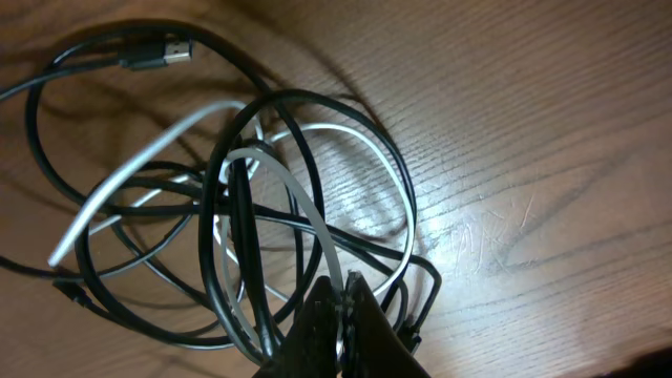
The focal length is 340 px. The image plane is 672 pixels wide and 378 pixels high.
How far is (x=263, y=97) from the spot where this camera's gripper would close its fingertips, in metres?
0.116

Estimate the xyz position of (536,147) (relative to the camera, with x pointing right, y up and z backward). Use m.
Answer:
(0.121, 0.024, -0.201)

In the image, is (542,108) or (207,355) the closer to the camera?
(542,108)

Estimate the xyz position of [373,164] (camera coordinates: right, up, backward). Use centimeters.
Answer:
(2.4, 1.4, -20.5)

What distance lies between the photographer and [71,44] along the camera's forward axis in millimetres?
176

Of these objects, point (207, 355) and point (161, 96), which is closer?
point (161, 96)

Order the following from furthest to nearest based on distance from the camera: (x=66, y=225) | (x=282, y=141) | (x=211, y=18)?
(x=66, y=225) → (x=282, y=141) → (x=211, y=18)

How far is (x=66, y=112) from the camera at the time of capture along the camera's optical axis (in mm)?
191

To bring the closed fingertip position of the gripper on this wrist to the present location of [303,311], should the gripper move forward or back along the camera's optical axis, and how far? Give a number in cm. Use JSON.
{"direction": "back", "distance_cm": 2.2}

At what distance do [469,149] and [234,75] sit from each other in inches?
5.53

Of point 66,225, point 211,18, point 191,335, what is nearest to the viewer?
point 211,18

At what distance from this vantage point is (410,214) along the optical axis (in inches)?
8.29

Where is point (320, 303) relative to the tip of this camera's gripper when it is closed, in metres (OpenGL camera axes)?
(-0.003, 0.008, 0.017)

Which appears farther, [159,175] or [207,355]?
[207,355]

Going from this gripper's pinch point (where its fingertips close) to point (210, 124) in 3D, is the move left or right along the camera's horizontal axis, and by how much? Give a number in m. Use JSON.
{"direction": "left", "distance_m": 0.070}

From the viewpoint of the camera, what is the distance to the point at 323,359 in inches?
2.70

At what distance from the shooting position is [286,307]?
0.226 metres

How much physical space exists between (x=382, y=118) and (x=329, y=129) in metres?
0.031

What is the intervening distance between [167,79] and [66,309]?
0.195 metres

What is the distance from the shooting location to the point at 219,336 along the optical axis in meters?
0.257

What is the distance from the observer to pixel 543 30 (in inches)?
6.89

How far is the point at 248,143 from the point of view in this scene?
0.633ft

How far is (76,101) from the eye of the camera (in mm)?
188

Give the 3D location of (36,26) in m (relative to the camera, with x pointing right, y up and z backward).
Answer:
(-0.151, 0.082, -0.172)

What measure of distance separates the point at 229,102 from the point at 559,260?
24.1 cm

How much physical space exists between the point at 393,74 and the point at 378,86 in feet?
0.033

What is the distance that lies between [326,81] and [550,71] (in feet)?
0.401
